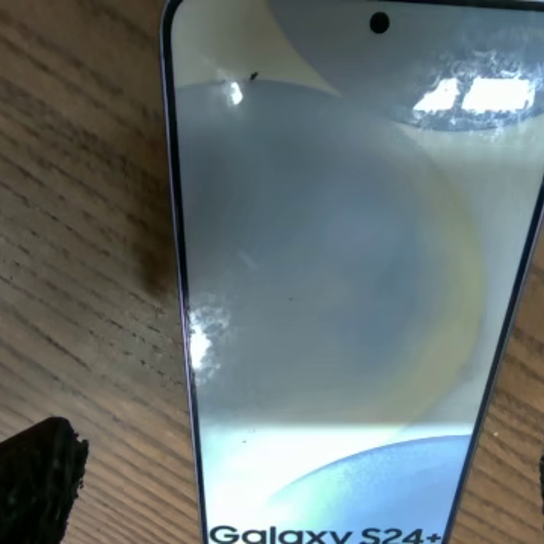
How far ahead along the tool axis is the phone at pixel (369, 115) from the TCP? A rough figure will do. 1 in
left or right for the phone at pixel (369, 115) right
